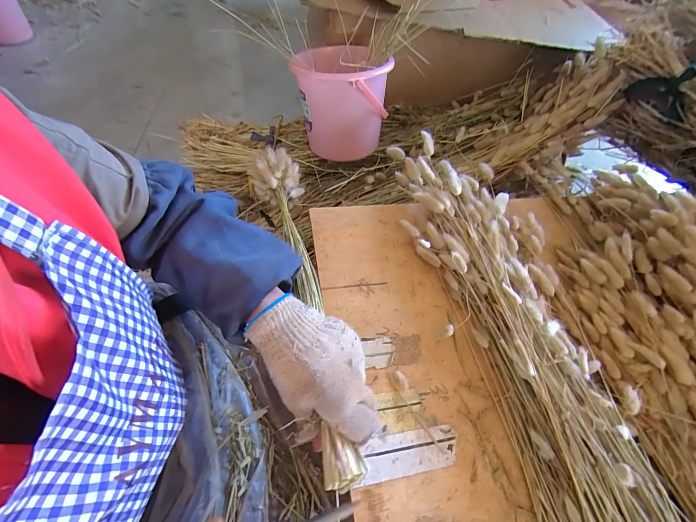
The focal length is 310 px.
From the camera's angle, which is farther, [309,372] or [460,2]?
[460,2]

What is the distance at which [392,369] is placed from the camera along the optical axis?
37.7 cm

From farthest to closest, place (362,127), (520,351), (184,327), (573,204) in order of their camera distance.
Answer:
(362,127) → (573,204) → (184,327) → (520,351)

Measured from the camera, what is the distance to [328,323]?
0.943 ft

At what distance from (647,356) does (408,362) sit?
279 mm

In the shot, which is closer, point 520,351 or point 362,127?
point 520,351

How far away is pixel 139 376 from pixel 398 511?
10.52 inches

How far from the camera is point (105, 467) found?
17.8 cm

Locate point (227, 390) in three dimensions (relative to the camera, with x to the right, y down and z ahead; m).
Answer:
(-0.145, 0.156, 0.376)

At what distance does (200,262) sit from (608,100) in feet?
2.869

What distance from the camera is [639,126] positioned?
686 millimetres

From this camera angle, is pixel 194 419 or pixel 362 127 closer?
pixel 194 419

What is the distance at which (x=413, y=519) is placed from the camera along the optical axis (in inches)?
11.79

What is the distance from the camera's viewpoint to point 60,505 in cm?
15.5

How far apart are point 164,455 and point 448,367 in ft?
0.994

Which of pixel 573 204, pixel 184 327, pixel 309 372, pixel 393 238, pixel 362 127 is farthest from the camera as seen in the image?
pixel 362 127

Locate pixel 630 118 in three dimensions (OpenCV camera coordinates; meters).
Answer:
(0.623, -0.315, 0.689)

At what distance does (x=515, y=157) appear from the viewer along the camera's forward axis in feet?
2.216

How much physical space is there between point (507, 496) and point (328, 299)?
28.7cm

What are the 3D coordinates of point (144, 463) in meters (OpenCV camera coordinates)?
(-0.128, 0.128, 0.197)

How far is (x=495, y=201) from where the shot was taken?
1.532 ft

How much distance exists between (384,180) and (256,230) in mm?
530

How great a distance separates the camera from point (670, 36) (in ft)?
2.198
